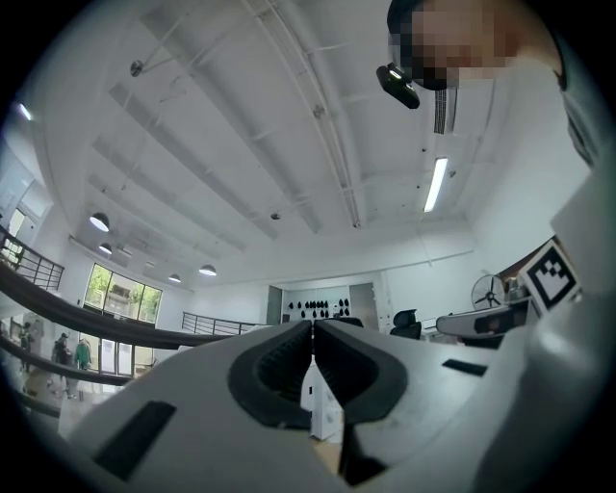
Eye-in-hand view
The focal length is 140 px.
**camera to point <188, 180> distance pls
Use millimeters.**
approx. 2504 mm

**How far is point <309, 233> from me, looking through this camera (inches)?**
approx. 176.5 in

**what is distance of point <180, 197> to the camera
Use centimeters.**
approx. 287.8 cm

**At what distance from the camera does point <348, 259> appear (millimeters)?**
approx. 3759 mm

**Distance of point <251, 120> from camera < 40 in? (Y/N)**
N

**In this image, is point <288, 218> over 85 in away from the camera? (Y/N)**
Y

